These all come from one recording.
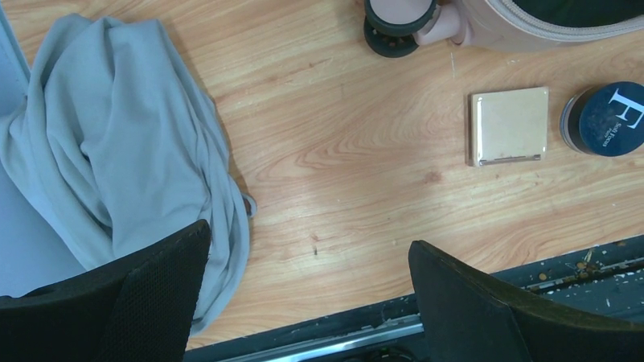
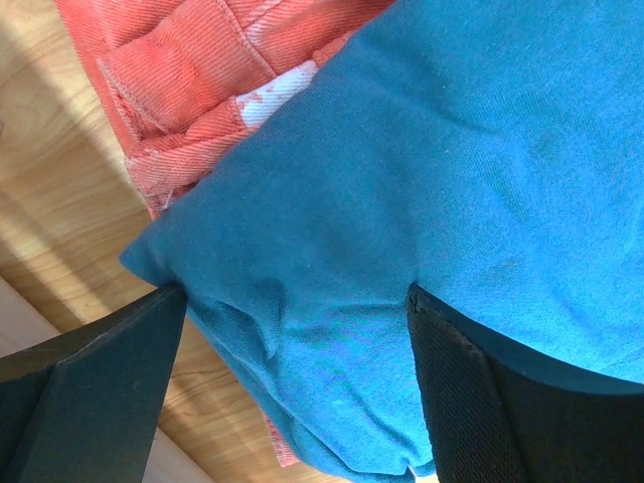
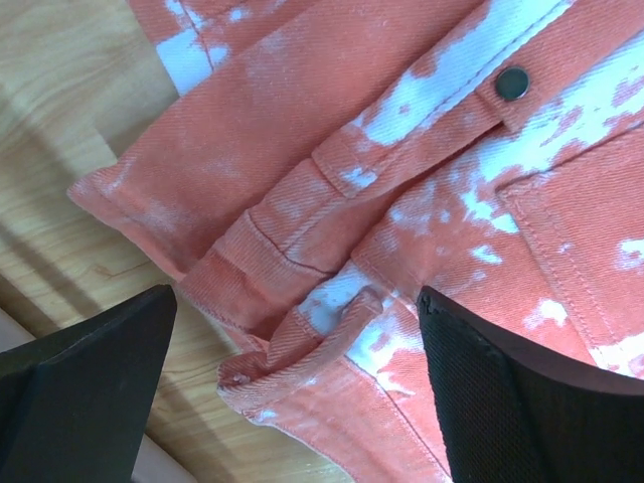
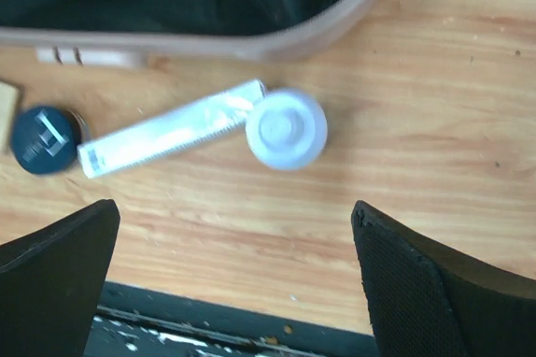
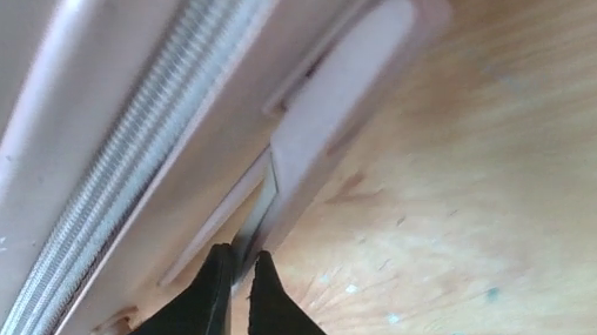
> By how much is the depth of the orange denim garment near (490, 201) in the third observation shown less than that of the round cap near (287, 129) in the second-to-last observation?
71 millimeters.
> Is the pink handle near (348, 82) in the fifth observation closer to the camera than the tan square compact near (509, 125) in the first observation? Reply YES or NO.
YES.
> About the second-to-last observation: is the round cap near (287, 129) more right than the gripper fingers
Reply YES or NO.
YES.
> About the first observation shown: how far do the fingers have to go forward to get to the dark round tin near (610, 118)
164 millimeters.
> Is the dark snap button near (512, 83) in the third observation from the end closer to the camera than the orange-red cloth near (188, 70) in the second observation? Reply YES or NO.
YES.
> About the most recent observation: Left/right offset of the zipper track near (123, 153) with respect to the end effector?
Left by 31 millimeters.
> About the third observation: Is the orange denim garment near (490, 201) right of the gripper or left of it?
Right.
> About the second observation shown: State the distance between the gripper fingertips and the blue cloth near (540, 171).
87 millimeters.
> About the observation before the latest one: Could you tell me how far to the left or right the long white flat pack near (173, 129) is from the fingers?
Left by 53 millimeters.
